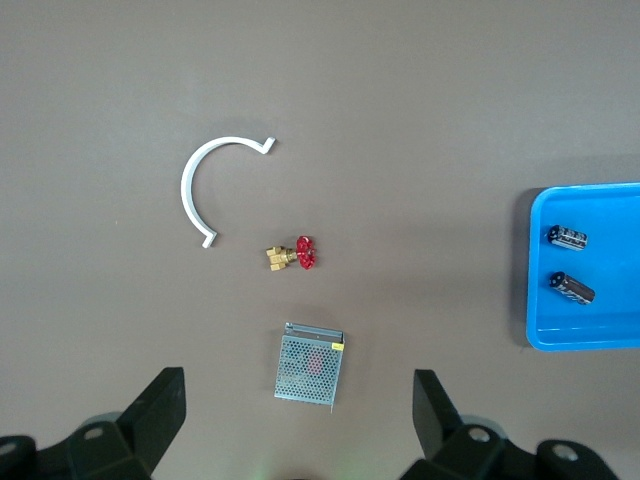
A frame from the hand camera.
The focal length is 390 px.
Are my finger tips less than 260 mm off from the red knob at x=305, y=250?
no

